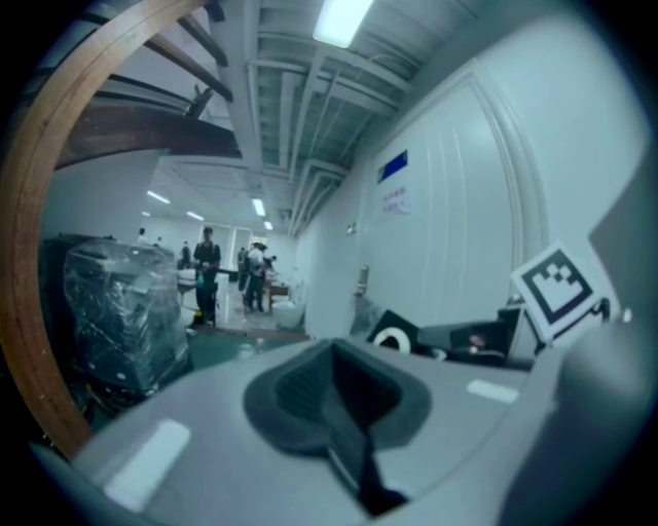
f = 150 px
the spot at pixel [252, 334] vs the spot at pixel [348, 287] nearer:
the spot at pixel [348, 287]
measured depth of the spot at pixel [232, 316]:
2.68 meters
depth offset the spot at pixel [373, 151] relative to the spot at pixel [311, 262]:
-1.91 meters
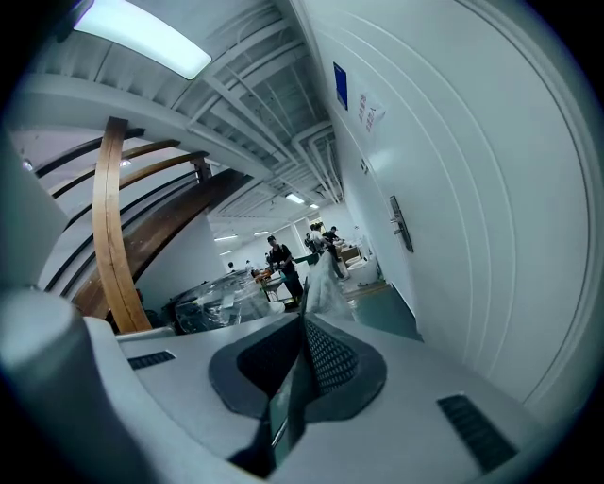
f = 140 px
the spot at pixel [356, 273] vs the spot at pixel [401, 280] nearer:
the spot at pixel [401, 280]
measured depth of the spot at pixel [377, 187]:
0.96 meters
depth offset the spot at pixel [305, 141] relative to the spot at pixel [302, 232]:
-2.85 meters
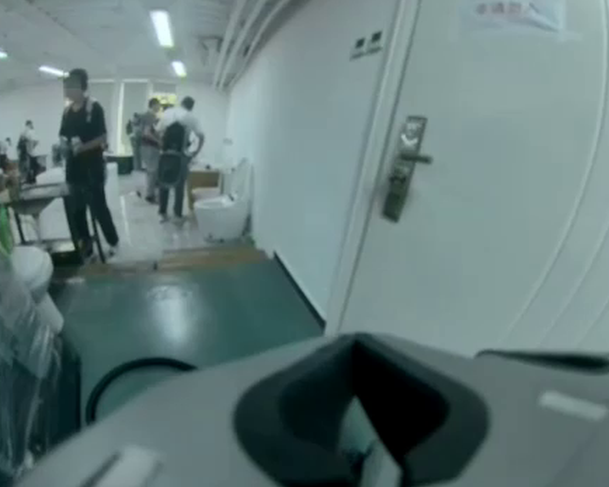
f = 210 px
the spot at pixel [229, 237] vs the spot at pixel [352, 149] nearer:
the spot at pixel [352, 149]
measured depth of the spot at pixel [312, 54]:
1.05 meters
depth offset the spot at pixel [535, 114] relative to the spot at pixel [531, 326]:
-0.07 meters
